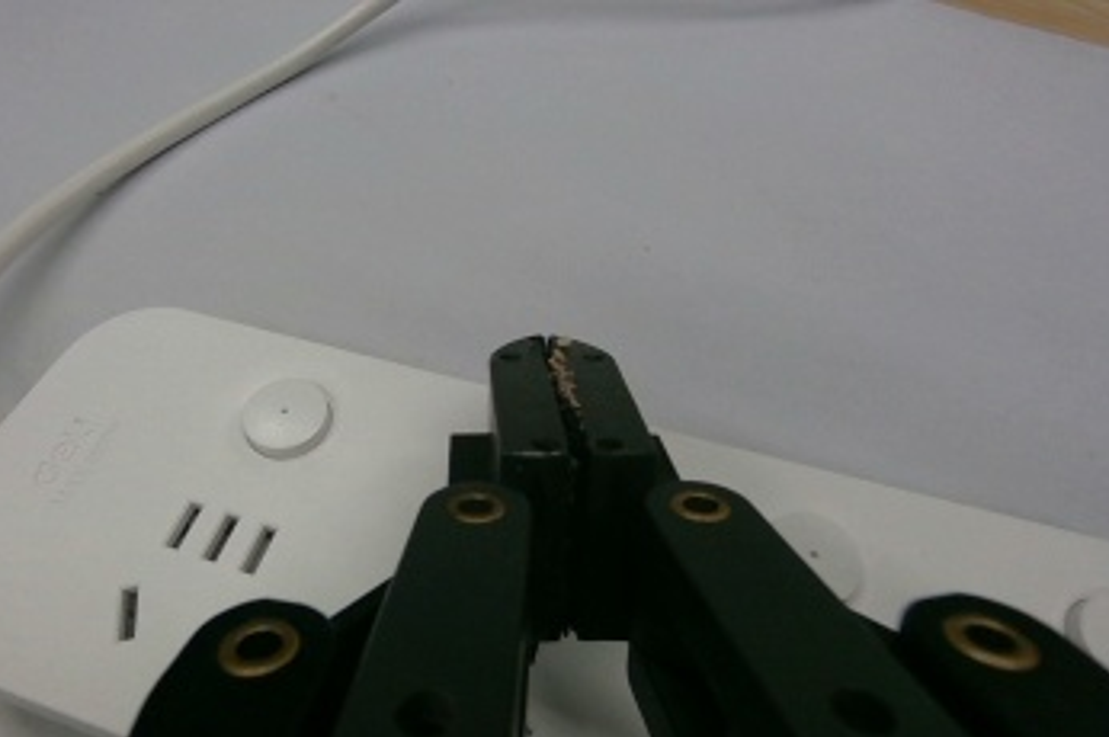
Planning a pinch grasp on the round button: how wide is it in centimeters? 1.5 cm
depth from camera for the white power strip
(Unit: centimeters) 10.7 cm
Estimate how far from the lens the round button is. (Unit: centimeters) 11.6 cm
